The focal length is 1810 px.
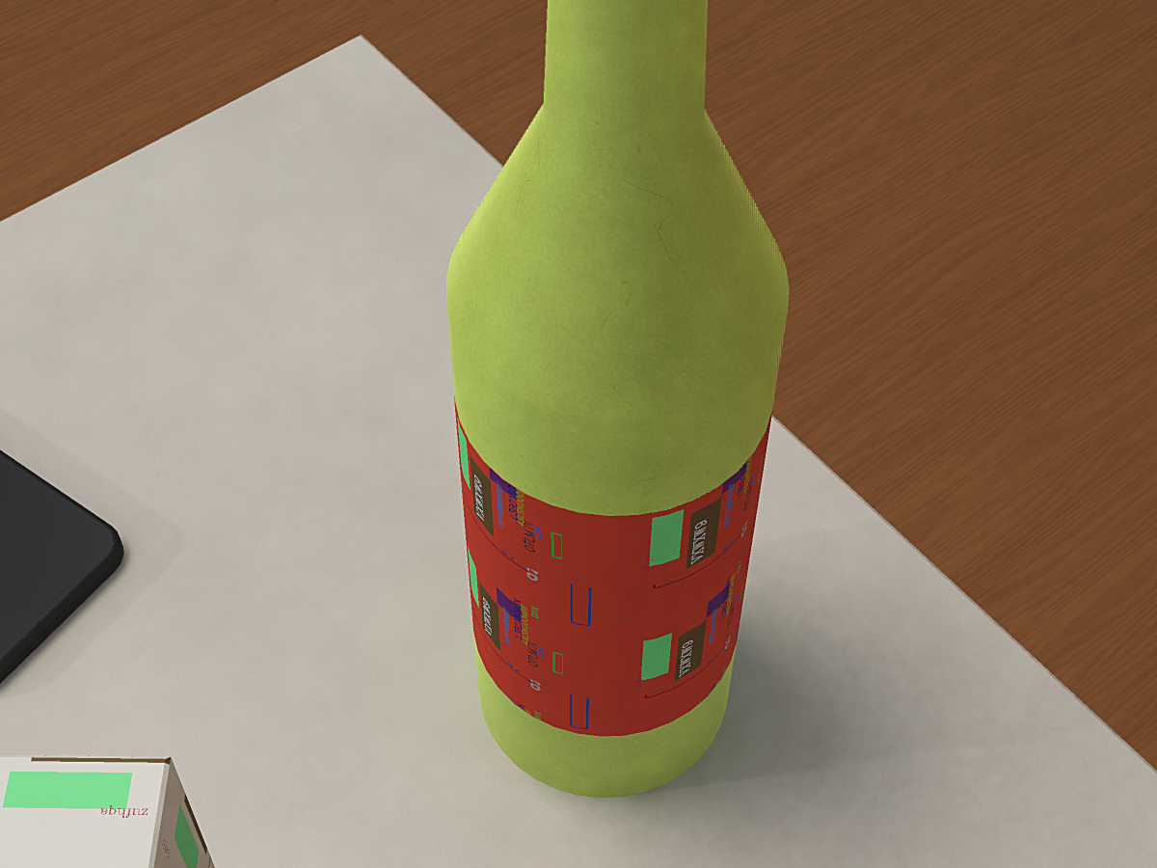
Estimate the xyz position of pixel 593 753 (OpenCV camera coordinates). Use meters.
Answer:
(0.004, 0.089, 0.507)

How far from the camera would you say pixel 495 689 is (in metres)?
0.51

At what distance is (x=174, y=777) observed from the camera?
0.34 meters

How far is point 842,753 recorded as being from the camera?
53.9 cm

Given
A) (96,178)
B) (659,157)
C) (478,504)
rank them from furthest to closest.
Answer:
(96,178) → (478,504) → (659,157)

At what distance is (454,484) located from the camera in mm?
595

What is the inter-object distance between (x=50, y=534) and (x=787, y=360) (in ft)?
3.72

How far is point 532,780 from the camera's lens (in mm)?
533

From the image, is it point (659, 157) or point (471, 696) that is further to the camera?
point (471, 696)

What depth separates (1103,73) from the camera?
1.87 m

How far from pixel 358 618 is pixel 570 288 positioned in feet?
0.75

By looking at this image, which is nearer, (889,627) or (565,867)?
(565,867)

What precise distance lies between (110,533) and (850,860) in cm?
24.9

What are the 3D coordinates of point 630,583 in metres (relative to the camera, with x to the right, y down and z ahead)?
(0.012, 0.036, 0.433)

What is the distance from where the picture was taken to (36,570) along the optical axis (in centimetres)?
56.5

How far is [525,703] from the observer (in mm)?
498

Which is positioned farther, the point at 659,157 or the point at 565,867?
the point at 565,867

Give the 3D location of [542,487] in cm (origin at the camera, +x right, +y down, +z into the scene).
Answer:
(-0.8, 1.2, 40.7)

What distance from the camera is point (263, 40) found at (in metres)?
1.89

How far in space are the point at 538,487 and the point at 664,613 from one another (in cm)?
6.1

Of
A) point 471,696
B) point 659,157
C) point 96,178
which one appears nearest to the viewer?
point 659,157

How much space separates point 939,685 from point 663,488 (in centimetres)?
18.7

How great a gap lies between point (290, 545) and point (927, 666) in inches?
8.02
